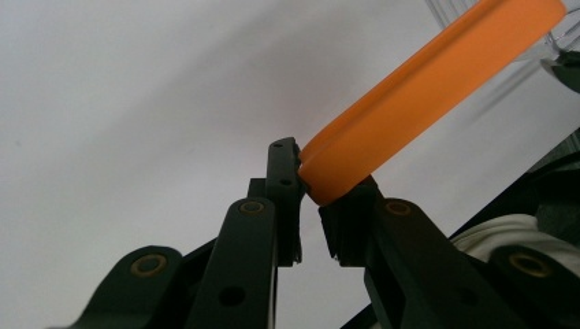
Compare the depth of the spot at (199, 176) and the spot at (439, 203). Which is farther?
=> spot at (439, 203)
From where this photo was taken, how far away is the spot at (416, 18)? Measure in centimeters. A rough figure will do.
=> 24
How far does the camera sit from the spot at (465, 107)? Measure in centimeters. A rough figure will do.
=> 26
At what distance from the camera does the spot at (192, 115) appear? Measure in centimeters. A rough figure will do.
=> 22
